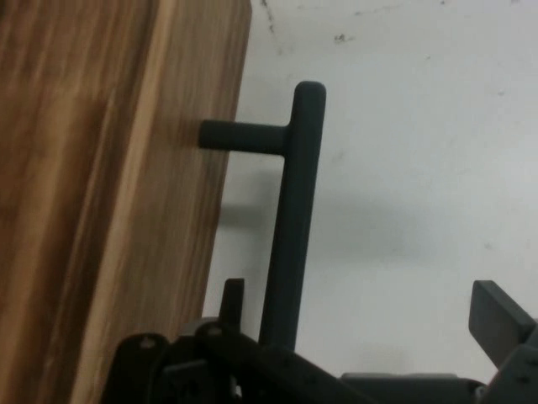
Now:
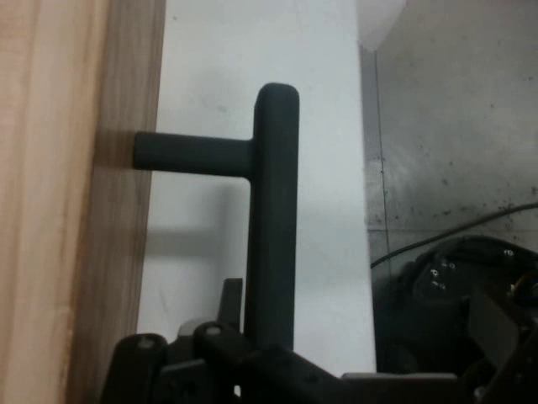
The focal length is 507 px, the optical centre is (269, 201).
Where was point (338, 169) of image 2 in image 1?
out of view
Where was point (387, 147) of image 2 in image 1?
out of view
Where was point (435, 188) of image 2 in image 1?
out of view
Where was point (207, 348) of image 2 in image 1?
on the gripper
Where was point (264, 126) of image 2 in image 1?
moved
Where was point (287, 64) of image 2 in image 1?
out of view
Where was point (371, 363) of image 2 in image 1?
out of view
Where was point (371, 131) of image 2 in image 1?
out of view
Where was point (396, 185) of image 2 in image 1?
out of view
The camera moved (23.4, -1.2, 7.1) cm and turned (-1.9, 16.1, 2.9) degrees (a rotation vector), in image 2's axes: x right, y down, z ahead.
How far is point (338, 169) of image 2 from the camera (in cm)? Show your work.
In image 1: out of view, so can't triangulate
Depth by eye ≈ 25.4 cm
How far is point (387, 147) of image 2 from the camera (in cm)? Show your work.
In image 1: out of view, so can't triangulate
Depth by eye ≈ 90.6 cm
